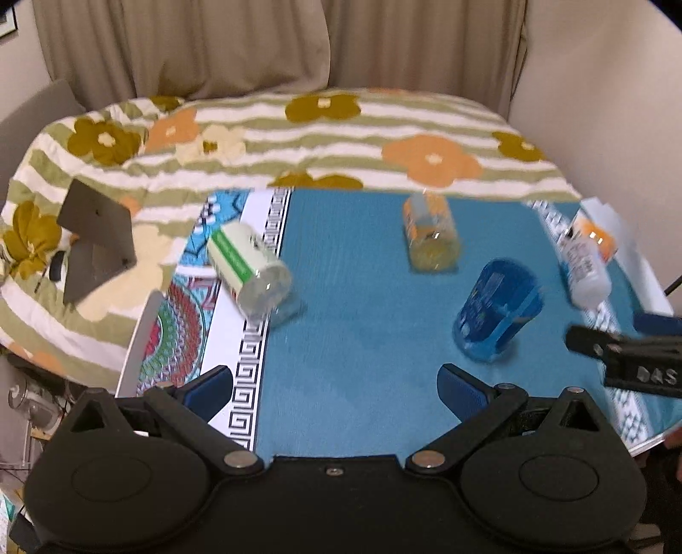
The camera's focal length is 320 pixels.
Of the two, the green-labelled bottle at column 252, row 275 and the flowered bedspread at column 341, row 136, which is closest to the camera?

Between the green-labelled bottle at column 252, row 275 and the flowered bedspread at column 341, row 136, the lens is nearest to the green-labelled bottle.

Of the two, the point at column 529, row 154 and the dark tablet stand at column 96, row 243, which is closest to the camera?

Between the point at column 529, row 154 and the dark tablet stand at column 96, row 243, the lens is nearest to the dark tablet stand at column 96, row 243.

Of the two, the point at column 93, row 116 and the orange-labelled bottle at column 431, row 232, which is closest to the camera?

Between the point at column 93, row 116 and the orange-labelled bottle at column 431, row 232, the lens is nearest to the orange-labelled bottle at column 431, row 232.

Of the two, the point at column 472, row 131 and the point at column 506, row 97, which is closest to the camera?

Between the point at column 472, row 131 and the point at column 506, row 97, the lens is nearest to the point at column 472, row 131.

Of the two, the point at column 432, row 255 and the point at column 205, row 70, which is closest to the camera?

Between the point at column 432, row 255 and the point at column 205, row 70, the lens is nearest to the point at column 432, row 255.

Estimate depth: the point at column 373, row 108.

The distance from the camera to the point at column 373, row 108 is 957 millimeters.

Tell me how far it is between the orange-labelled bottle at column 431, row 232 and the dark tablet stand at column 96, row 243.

Between the orange-labelled bottle at column 431, row 232 and the dark tablet stand at column 96, row 243, the distance is 638 millimeters.

